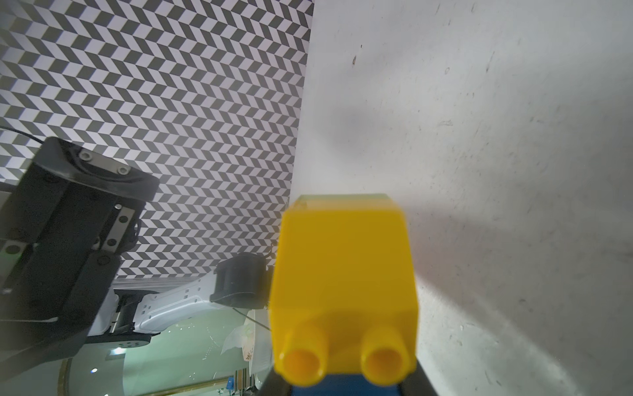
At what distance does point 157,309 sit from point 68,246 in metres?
0.290

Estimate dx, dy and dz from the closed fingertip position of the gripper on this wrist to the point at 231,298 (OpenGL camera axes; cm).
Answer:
(-14.9, -9.2, -25.6)

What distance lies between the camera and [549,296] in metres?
0.079

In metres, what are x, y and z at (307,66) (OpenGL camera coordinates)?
(-0.035, 0.301, -0.528)

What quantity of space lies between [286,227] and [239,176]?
57.9 centimetres

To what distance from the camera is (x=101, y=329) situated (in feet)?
1.265

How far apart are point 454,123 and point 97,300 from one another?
287mm

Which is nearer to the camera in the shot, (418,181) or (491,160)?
(491,160)

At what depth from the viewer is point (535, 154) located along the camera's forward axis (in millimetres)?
86

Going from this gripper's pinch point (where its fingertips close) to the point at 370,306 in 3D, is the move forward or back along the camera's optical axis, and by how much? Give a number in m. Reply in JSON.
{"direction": "back", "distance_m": 0.039}

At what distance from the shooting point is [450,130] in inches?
4.73

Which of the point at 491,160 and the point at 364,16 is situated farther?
the point at 364,16

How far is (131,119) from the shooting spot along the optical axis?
0.496 metres

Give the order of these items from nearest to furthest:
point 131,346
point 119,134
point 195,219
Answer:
point 131,346
point 119,134
point 195,219

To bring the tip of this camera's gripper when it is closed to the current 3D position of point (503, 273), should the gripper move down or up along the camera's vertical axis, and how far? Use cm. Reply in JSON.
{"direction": "up", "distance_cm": 2.3}

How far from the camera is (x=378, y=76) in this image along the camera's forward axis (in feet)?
0.613

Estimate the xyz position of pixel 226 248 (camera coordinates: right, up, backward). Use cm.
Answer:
(-28.6, -13.0, -66.8)

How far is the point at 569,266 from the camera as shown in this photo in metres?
0.075

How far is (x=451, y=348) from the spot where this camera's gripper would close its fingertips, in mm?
65

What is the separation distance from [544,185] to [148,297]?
56.8cm

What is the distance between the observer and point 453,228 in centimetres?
11.4

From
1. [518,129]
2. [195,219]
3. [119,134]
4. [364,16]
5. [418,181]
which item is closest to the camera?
[518,129]

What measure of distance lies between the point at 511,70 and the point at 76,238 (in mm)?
297

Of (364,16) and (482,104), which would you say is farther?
(364,16)

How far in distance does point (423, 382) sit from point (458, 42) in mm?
146

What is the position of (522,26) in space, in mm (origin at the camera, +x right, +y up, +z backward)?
(83, 68, -92)

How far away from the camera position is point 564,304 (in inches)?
2.97
